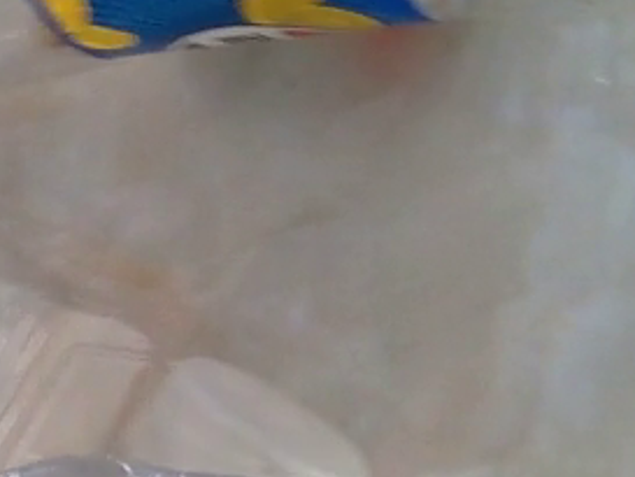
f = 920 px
[request] For this image, determine the depth of the spot at pixel (5,112).
A: 24.6 centimeters
B: 52.8 centimeters
[reply] A
[request] How far into the scene is the spot at pixel (103,266), counting from the camera?
A: 22.0 centimeters
B: 11.5 centimeters
C: 42.2 centimeters
[reply] A
[request] Looking at this photo, is the spot at pixel (87,366) or the spot at pixel (184,126) farther from where the picture was taken?
A: the spot at pixel (87,366)
B: the spot at pixel (184,126)
[reply] B
[request] Between the spot at pixel (373,361) and the spot at pixel (205,75), which is further from where the shot was taken?
A: the spot at pixel (205,75)
B: the spot at pixel (373,361)
[reply] A
[request] Depth reading at the spot at pixel (584,115)?
A: 17.9 centimeters
B: 32.6 centimeters
[reply] A
